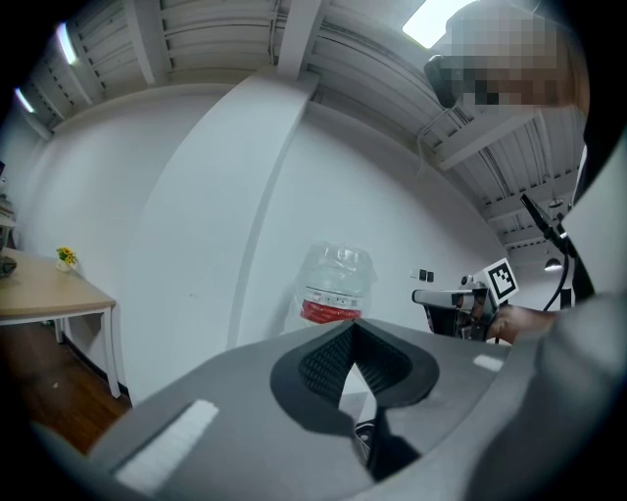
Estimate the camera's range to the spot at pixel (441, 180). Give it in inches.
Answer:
59.0
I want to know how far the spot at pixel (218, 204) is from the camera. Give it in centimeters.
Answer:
48.9
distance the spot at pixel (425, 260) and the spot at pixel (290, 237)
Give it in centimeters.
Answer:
120.5
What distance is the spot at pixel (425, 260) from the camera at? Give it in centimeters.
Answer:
117.3
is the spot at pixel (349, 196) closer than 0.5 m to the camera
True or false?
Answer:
False.
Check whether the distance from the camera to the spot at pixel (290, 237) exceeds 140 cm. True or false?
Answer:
False.
